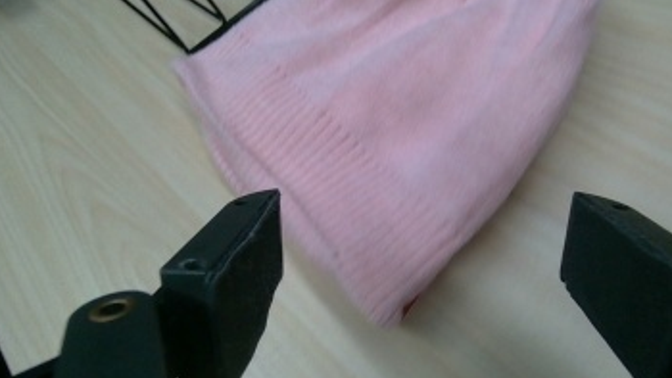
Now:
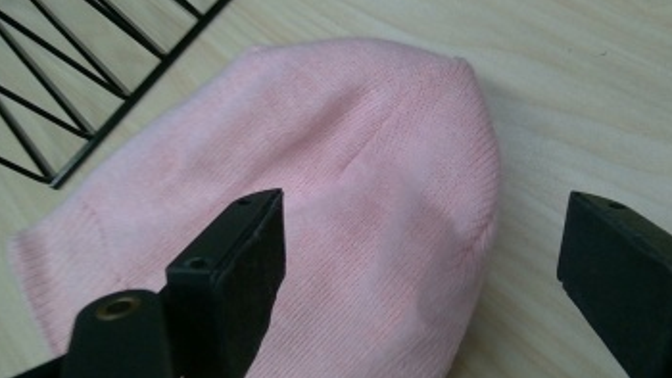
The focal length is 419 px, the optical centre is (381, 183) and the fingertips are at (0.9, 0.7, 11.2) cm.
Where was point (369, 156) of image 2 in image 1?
out of view
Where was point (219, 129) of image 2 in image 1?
out of view
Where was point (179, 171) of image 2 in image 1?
[333, 1]
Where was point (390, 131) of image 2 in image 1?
out of view
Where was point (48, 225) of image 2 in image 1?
[207, 53]
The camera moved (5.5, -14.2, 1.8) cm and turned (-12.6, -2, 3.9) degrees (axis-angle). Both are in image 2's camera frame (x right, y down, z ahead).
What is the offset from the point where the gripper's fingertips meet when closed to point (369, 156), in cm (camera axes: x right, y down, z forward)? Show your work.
Same point in image 1: out of view, so can't triangulate
Estimated depth ~ 17.1 cm
Right of the camera = (x - centre x) * depth / focal length = (369 - 381) * 17.1 / 419 = -0.5 cm
Down from the camera = (y - centre y) * depth / focal length = (156 - 183) * 17.1 / 419 = -1.1 cm
From the fingertips = (right, down, depth) - fingertips = (-0.5, -1.1, 17.1) - (0.9, 0.7, 11.2) = (-1.4, -1.8, 5.9) cm
Would closing now pinch that exact spot? no
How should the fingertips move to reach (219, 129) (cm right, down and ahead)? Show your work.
Same point in image 1: out of view, so can't triangulate
Estimated depth ~ 18.7 cm
Right of the camera = (x - centre x) * depth / focal length = (219 - 381) * 18.7 / 419 = -7.2 cm
Down from the camera = (y - centre y) * depth / focal length = (129 - 183) * 18.7 / 419 = -2.4 cm
From the fingertips = (right, down, depth) - fingertips = (-7.2, -2.4, 18.7) - (0.9, 0.7, 11.2) = (-8.1, -3.1, 7.5) cm
Would closing now pinch that exact spot? no
